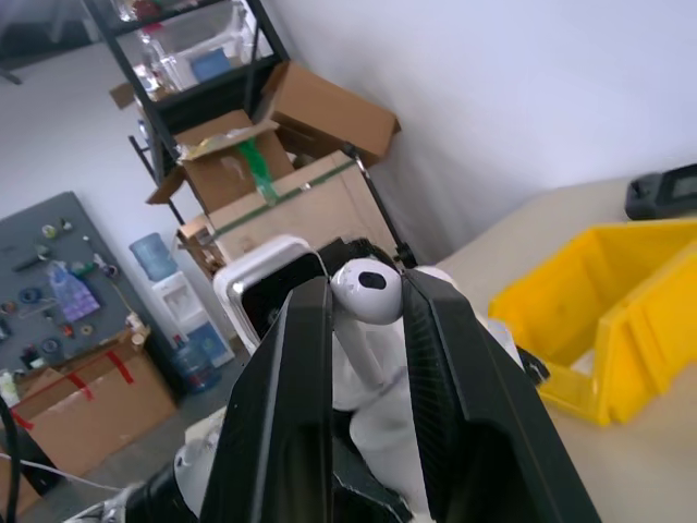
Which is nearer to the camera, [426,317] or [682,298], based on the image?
[426,317]

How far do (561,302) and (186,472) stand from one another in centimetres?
35.7

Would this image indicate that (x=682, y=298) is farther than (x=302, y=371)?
Yes

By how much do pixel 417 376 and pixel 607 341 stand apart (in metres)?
0.27

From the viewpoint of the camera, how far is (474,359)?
0.07m

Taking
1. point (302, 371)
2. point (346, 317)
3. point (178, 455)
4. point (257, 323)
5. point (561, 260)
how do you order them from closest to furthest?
point (302, 371)
point (346, 317)
point (257, 323)
point (178, 455)
point (561, 260)

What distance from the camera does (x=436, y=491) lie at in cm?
6.6

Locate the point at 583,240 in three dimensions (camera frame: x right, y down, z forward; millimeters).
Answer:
(244, -21, 432)

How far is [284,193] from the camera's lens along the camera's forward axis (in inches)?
45.41

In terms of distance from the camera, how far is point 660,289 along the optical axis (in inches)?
11.86

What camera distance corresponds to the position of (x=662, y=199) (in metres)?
0.56

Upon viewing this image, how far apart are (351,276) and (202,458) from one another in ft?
0.73

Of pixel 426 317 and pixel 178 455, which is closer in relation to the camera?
pixel 426 317

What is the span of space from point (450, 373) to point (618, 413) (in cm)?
30.3

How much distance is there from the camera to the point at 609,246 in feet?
1.41

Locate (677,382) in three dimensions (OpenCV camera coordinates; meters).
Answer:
(0.245, 0.089, 0.309)

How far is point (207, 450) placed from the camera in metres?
0.27

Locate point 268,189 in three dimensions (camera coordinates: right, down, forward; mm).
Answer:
(-193, -189, 1130)

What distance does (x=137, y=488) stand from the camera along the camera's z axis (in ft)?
0.94

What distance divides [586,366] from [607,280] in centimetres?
13.8

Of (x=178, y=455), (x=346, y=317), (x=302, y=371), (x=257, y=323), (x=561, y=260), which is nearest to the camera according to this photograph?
(x=302, y=371)

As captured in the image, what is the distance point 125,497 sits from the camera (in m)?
0.28

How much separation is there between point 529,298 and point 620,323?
116 mm
